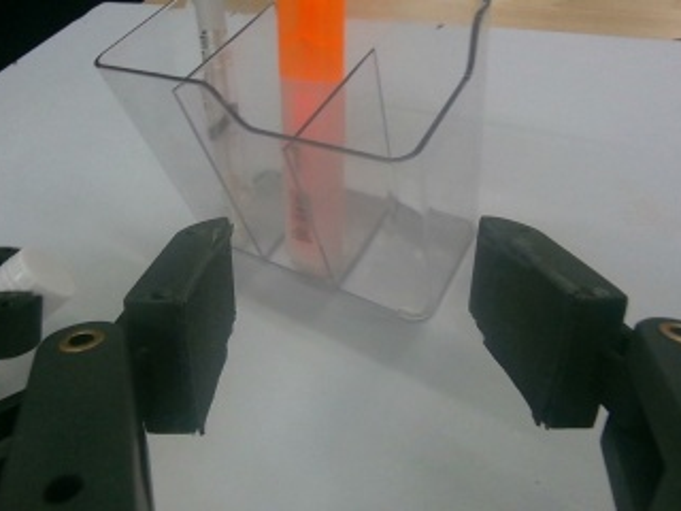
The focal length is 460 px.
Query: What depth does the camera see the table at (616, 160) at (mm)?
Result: 224 mm.
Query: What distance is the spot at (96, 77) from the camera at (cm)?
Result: 39.4 cm.
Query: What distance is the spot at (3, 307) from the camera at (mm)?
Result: 153 mm.
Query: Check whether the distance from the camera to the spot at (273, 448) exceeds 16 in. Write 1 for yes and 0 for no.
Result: 0
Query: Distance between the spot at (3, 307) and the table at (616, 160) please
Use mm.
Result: 264 mm.
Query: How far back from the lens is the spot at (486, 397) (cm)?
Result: 16.6 cm.
